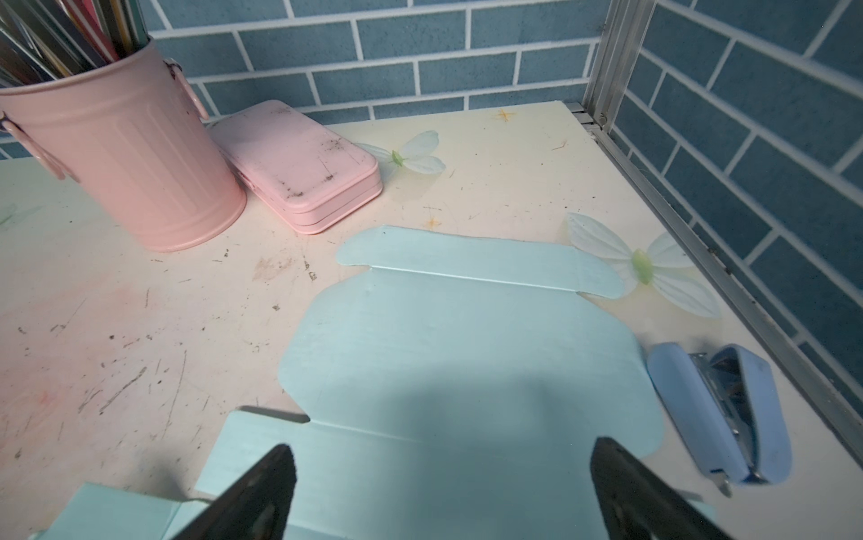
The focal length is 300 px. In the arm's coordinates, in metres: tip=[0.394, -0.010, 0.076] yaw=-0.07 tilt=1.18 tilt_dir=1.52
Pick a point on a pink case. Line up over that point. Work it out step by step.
Pink case: at (313, 175)
Going straight down, the gripper lands at: (443, 493)
Offset right in the picture ≈ -0.103 m
Offset up in the picture ≈ 0.206 m
Picture right, in the arm's axes = (cos(yaw), sin(yaw)) = (cos(-0.07), sin(-0.07)) = (0.998, -0.070)
Picture up, in the arm's axes = (-sin(yaw), cos(yaw)) = (0.070, 0.998)
Move = offset right × picture right + offset up × picture up = -0.103 × (0.998, -0.070) + 0.206 × (0.070, 0.998) = (-0.088, 0.213) m
Goal = tip + move = (0.394, -0.010) + (-0.088, 0.213) = (0.306, 0.203) m
Distance to move = √((-0.088)² + 0.213²) = 0.230 m
Lined up to begin with (within 0.02 m)? 0.230 ≥ 0.02, so no
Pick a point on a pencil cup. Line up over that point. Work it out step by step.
Pencil cup: at (109, 126)
Going straight down, the gripper lands at: (443, 493)
Offset right in the picture ≈ -0.196 m
Offset up in the picture ≈ 0.168 m
Picture right, in the arm's axes = (cos(yaw), sin(yaw)) = (cos(-0.07), sin(-0.07)) = (0.998, -0.070)
Picture up, in the arm's axes = (-sin(yaw), cos(yaw)) = (0.070, 0.998)
Move = offset right × picture right + offset up × picture up = -0.196 × (0.998, -0.070) + 0.168 × (0.070, 0.998) = (-0.184, 0.181) m
Goal = tip + move = (0.394, -0.010) + (-0.184, 0.181) = (0.210, 0.171) m
Distance to move = √((-0.184)² + 0.181²) = 0.258 m
Lined up to begin with (within 0.02 m)? 0.258 ≥ 0.02, so no
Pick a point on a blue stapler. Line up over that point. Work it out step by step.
Blue stapler: at (717, 394)
Going straight down, the gripper lands at: (443, 493)
Offset right in the picture ≈ 0.130 m
Offset up in the picture ≈ 0.031 m
Picture right, in the arm's axes = (cos(yaw), sin(yaw)) = (cos(-0.07), sin(-0.07)) = (0.998, -0.070)
Picture up, in the arm's axes = (-sin(yaw), cos(yaw)) = (0.070, 0.998)
Move = offset right × picture right + offset up × picture up = 0.130 × (0.998, -0.070) + 0.031 × (0.070, 0.998) = (0.132, 0.022) m
Goal = tip + move = (0.394, -0.010) + (0.132, 0.022) = (0.526, 0.012) m
Distance to move = √(0.132² + 0.022²) = 0.134 m
Lined up to begin with (within 0.02 m)? 0.134 ≥ 0.02, so no
